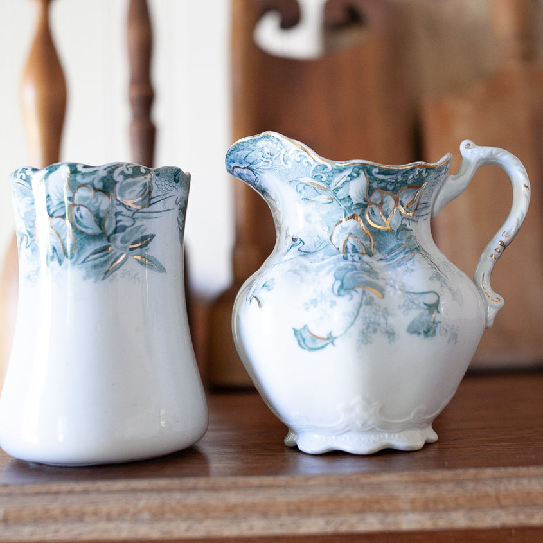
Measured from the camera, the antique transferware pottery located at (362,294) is 18.0 inches away.
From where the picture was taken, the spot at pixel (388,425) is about 18.3 inches away.
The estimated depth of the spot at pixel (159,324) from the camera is 18.5 inches.
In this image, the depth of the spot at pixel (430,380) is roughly 18.2 inches.
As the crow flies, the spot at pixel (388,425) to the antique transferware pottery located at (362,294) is 2.8 inches.
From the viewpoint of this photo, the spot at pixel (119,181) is 18.0 inches away.
